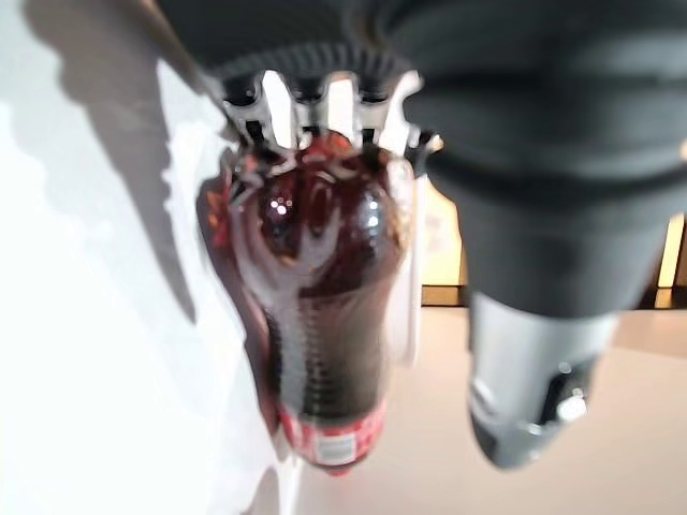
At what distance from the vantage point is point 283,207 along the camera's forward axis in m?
0.116

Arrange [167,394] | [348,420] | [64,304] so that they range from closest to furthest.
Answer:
[64,304]
[167,394]
[348,420]

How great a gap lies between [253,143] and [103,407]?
0.098 meters

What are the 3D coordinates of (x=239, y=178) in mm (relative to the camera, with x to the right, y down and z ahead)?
(-40, -36, 122)

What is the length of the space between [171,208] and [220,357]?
0.066 metres

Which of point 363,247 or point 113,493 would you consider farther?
point 363,247

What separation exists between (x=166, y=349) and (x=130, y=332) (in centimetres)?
1.8

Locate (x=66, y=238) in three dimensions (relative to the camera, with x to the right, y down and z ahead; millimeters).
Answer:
(-57, -8, 67)

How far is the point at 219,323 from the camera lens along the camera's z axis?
5.44 inches

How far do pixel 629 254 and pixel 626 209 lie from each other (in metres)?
0.010

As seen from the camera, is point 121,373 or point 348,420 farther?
point 348,420

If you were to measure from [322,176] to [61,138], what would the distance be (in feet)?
0.225

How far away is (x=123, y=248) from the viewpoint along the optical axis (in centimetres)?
8.4

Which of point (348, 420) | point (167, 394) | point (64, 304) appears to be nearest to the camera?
point (64, 304)

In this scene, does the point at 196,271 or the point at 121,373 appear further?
the point at 196,271

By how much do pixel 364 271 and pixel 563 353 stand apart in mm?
72

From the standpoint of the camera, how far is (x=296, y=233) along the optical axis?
117 millimetres

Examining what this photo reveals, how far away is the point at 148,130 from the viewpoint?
92 mm

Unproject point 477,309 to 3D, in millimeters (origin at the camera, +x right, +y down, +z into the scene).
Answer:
(31, 8, 81)

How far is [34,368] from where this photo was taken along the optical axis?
0.204 ft

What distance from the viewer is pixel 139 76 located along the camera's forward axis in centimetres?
8.7

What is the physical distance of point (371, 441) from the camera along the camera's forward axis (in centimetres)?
18.9

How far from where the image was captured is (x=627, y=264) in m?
0.062
